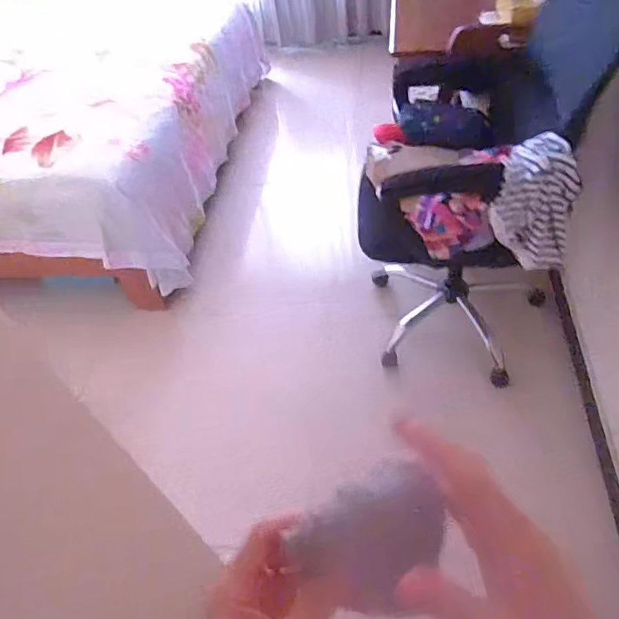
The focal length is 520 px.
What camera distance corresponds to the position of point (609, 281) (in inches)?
53.52

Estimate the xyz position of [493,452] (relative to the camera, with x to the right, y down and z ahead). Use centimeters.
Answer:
(56.6, 43.7, 152.6)

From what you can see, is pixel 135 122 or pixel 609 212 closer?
pixel 609 212

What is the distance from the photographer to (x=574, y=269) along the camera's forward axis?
4.849 feet

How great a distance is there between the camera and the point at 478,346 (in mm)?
1570

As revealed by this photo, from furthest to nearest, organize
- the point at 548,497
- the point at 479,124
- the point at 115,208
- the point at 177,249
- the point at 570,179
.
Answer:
the point at 177,249 > the point at 115,208 > the point at 548,497 > the point at 479,124 > the point at 570,179

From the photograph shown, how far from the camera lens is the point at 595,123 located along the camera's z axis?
4.081 ft

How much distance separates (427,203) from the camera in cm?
121.3

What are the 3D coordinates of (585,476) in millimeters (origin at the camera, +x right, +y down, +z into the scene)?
(825, 500, 1467)

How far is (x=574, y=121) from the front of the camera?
1287 mm

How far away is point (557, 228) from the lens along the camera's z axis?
106.7cm

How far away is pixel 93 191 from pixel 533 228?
1.31 m

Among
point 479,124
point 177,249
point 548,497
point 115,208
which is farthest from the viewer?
point 177,249

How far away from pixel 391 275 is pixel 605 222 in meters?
0.71

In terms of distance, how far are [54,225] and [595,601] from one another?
1963 mm

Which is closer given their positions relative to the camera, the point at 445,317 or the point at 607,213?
the point at 607,213

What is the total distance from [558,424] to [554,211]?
78.7cm

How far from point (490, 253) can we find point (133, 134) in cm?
130.2

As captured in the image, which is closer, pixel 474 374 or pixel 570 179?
pixel 570 179

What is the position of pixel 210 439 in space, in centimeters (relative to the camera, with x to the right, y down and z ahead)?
(-42.5, 56.9, 230.6)

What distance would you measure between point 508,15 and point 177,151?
3.913 feet

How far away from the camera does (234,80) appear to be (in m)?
2.47

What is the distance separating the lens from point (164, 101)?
2.03 metres
